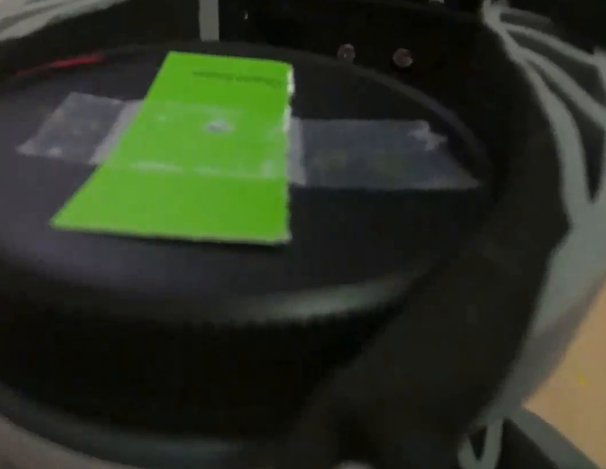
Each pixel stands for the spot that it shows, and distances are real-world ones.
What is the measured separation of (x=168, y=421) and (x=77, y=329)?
0.040ft

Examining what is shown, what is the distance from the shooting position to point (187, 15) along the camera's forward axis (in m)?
0.104

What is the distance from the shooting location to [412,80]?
5.02 inches

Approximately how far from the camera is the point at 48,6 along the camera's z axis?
0.285 feet

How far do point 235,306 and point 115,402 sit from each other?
15mm

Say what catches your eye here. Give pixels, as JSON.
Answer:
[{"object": "black lid", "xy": [196, 257]}]

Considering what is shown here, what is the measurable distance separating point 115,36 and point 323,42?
2.09 inches

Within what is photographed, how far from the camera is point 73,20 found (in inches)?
3.33

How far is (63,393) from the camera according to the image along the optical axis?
50 mm

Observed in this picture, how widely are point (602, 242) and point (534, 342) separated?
1.4cm

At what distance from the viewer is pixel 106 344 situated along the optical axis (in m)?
0.045

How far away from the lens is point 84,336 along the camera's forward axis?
0.148 feet

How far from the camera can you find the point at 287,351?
4.7cm

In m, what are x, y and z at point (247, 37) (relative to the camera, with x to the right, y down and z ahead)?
(-0.012, -0.048, 0.133)

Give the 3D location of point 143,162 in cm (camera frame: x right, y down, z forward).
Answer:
(-1.7, -0.8, 6.0)
